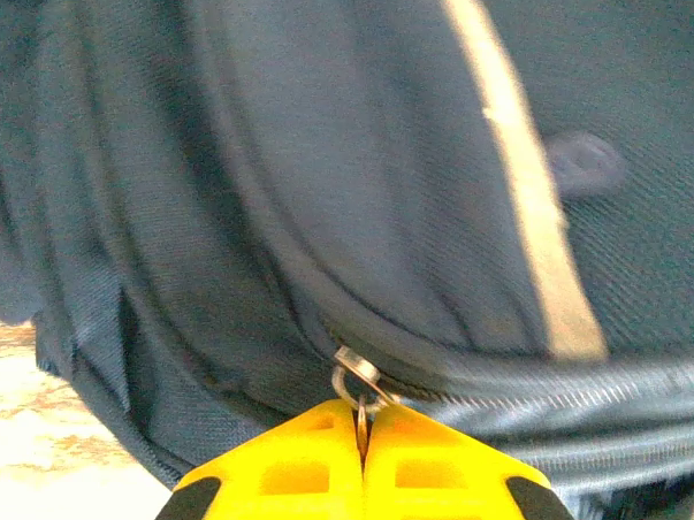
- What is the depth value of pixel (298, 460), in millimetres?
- Estimated at 71 millimetres.
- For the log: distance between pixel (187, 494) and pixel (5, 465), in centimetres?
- Straight line: 18.7 centimetres.
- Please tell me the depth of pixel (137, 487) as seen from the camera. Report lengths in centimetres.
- I'd estimate 19.5 centimetres.
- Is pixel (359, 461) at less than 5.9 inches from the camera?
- yes
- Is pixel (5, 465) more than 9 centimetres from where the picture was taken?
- yes
